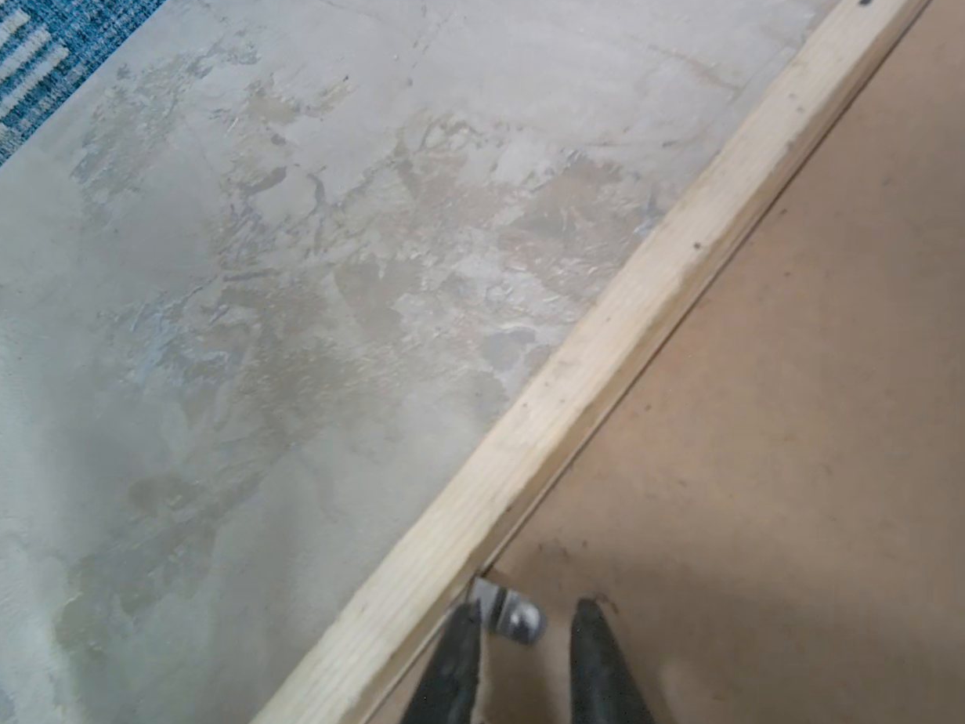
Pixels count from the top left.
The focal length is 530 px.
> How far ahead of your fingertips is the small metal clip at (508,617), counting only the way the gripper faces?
0.4in in the pointing direction.
